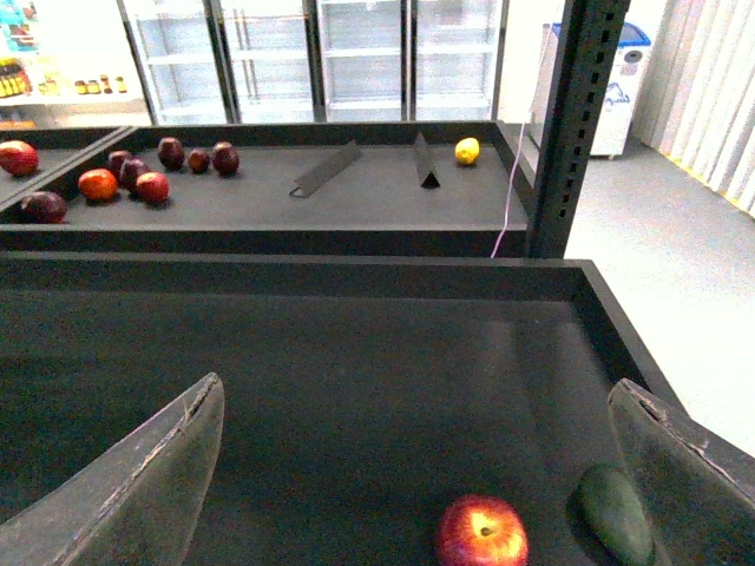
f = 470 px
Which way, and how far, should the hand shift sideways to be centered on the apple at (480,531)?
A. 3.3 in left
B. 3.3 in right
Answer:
B
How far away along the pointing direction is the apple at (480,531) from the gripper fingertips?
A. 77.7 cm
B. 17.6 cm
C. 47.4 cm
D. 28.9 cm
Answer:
B
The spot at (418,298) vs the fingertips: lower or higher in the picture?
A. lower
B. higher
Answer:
B
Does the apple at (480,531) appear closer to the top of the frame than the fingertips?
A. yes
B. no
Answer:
B
